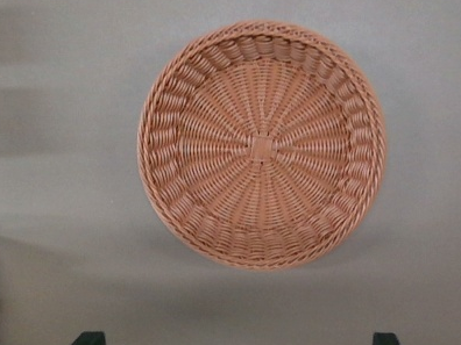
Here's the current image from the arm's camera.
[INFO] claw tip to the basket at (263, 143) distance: 0.426 metres
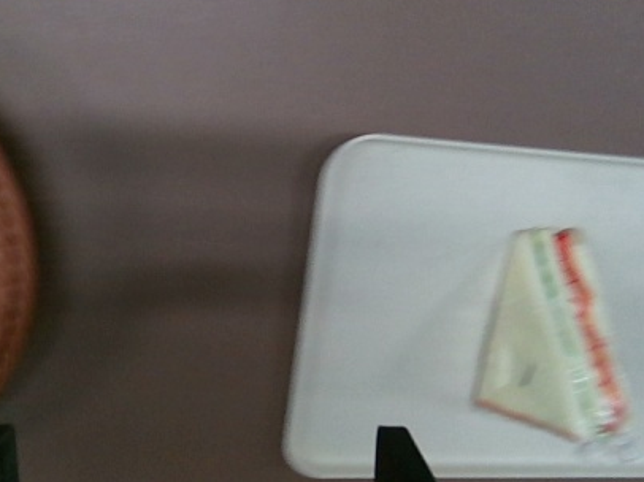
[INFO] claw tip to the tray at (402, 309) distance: 0.315 metres
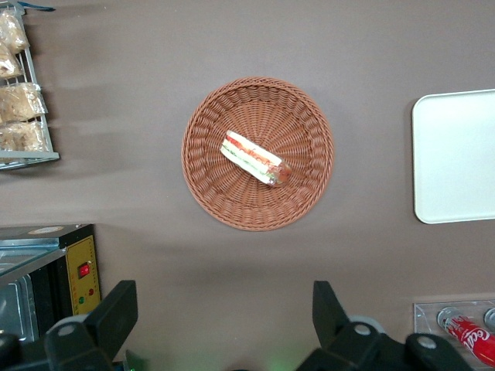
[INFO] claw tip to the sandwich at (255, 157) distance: 0.387 metres
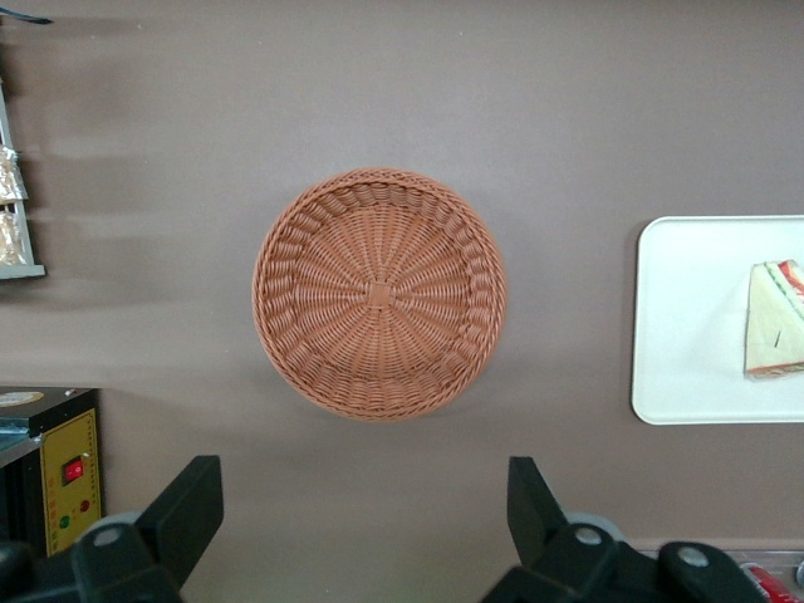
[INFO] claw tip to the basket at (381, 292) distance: 0.447 metres
